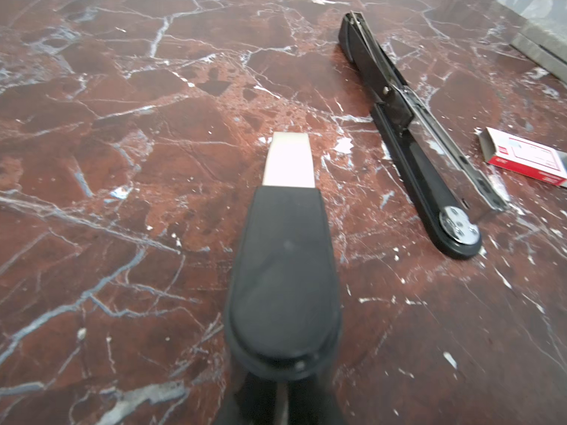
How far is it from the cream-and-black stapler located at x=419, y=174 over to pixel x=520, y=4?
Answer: roughly 0.651 meters
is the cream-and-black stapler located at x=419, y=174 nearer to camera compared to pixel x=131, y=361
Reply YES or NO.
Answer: NO
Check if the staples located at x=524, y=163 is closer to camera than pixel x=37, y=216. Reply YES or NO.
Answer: NO
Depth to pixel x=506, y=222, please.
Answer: roughly 0.202 meters
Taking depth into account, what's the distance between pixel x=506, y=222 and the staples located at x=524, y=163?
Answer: roughly 0.068 meters
